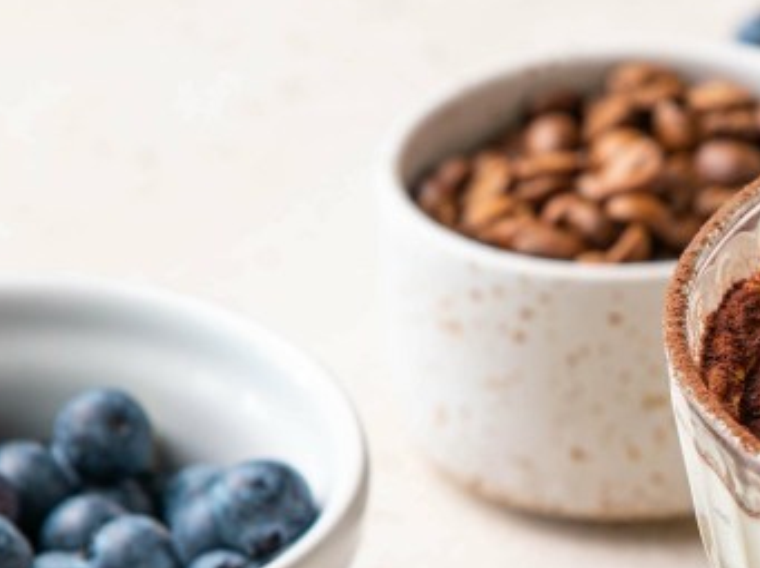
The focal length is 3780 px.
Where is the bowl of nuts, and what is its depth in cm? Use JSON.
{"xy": [573, 259], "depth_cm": 53.5}
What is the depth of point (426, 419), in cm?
54.0
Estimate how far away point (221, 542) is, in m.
0.478
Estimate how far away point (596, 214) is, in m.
0.541
